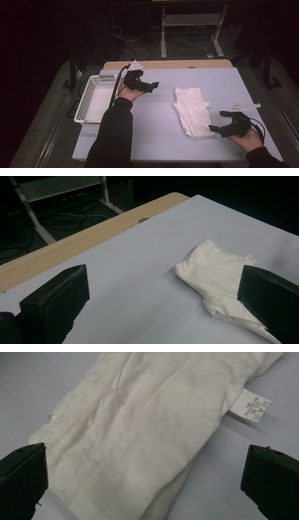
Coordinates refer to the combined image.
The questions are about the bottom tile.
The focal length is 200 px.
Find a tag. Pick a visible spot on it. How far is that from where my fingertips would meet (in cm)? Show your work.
Where the fingertips would meet: at (139, 445), depth: about 11.2 cm
Tag: at (253, 406), depth: about 15.4 cm
Ahead = object depth - fingertip depth = 15.4 - 11.2 = 4.2 cm
Right of the fingertips: about 9.2 cm
Down from the fingertips: about -2.8 cm
Distance = sqrt(ahead^2 + right^2 + down^2) = sqrt(4.2^2 + 9.2^2 + (-2.8)^2) = 10.5 cm
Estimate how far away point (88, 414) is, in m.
0.173
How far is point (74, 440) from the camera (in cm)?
16.1
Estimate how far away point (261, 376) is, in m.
0.193
